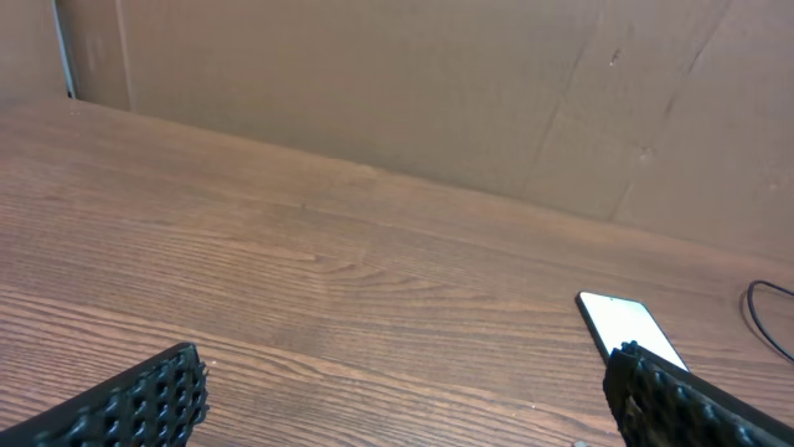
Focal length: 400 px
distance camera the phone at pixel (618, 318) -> 39.6 cm.
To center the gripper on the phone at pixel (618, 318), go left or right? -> Right.
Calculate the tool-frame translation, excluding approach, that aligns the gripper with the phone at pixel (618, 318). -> 21.8 cm to the right, then 18.6 cm down.
